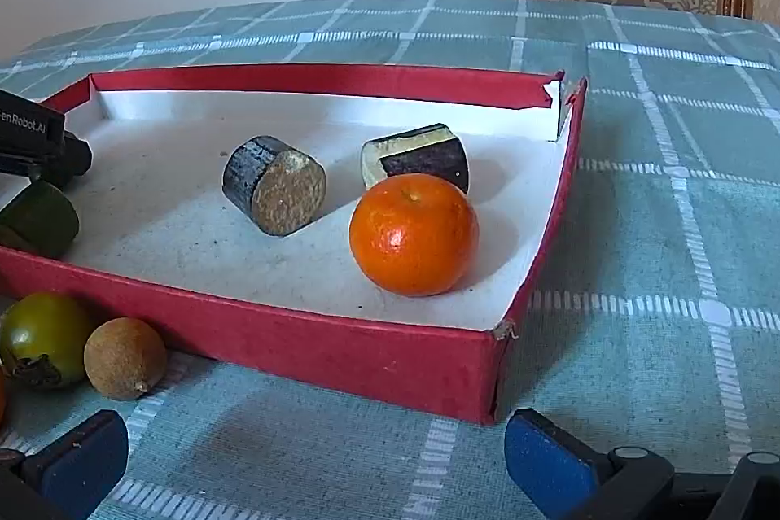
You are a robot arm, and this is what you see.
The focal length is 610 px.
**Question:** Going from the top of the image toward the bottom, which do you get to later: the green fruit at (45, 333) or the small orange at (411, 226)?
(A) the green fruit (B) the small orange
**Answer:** (A)

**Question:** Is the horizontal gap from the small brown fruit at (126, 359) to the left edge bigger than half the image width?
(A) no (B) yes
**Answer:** (A)

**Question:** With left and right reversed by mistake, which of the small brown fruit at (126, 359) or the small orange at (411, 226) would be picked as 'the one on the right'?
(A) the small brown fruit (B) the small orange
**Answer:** (A)

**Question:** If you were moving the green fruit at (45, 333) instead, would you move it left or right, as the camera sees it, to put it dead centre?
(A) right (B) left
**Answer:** (A)

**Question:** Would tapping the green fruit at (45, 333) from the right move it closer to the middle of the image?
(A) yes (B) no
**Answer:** (B)

